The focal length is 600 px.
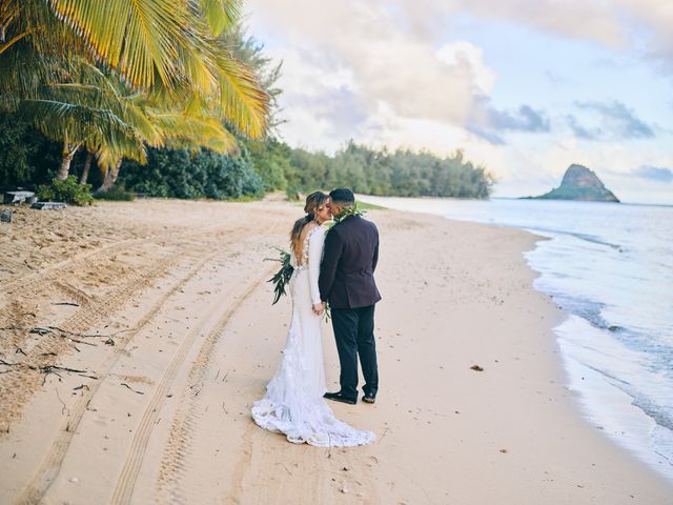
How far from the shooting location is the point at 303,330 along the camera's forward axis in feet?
17.1

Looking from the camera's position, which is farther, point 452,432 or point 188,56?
point 188,56

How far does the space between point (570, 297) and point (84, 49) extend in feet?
33.2

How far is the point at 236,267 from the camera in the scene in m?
10.9

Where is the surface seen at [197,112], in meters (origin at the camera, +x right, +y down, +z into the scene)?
(-2.36, -2.38, 10.13)

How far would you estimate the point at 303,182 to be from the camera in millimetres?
62188

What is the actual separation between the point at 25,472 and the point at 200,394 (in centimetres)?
175

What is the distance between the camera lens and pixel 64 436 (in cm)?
394

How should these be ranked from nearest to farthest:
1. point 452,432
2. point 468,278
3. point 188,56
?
point 452,432, point 188,56, point 468,278

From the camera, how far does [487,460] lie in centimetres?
455

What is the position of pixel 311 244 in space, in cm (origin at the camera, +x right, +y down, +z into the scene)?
(-21, -7, 517)

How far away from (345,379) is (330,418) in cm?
67

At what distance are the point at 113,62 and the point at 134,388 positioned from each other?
381cm

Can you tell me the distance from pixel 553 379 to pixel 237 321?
12.5 feet

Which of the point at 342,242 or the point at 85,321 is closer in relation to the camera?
the point at 342,242

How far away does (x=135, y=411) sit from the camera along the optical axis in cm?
451

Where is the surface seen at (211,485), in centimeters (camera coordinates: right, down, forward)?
(-77, 143, 368)

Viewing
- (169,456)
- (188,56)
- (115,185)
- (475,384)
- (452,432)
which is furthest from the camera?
(115,185)

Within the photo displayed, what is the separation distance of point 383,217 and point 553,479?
85.6 ft

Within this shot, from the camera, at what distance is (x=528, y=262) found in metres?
18.2

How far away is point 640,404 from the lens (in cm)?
627

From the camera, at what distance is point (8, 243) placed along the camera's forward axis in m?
9.38

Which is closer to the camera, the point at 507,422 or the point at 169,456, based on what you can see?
the point at 169,456
